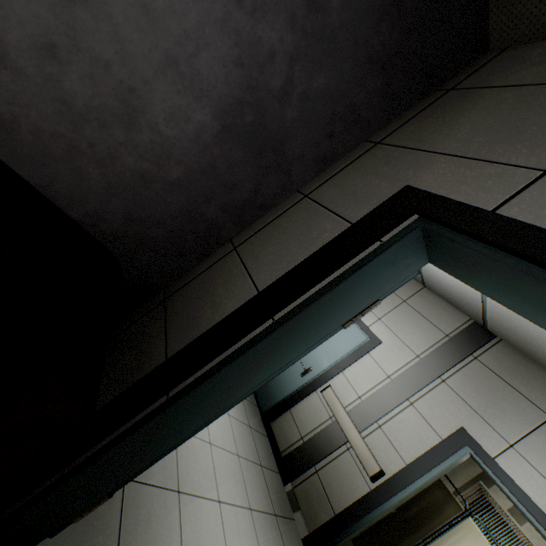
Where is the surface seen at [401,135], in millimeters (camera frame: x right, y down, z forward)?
(674, -723, 1433)

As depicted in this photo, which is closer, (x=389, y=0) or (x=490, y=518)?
(x=389, y=0)

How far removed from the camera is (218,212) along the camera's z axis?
150cm

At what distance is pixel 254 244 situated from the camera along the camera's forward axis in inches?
56.7

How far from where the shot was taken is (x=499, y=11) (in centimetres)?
142

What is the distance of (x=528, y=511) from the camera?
7.93ft

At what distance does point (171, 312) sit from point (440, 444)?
3313 mm

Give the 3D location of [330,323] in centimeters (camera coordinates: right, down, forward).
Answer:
(22, 20, 106)

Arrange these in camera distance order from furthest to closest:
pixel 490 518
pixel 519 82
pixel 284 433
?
1. pixel 490 518
2. pixel 284 433
3. pixel 519 82

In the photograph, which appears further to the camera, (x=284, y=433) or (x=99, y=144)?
(x=284, y=433)

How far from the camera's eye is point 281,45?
1.22 m

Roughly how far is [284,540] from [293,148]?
11.9 feet

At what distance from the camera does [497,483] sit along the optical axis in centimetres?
263

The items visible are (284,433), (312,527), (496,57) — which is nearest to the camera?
(496,57)

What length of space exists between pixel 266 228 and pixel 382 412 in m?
3.18

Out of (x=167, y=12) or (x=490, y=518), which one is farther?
(x=490, y=518)

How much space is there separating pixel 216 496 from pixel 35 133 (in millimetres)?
2799

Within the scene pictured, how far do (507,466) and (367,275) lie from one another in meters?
3.19

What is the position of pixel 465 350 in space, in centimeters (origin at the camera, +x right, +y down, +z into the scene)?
(245, 98, 348)

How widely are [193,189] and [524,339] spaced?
3.70 metres

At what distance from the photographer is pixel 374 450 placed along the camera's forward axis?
10.8 ft

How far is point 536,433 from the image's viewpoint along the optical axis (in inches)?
107

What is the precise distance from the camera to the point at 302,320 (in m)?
1.00
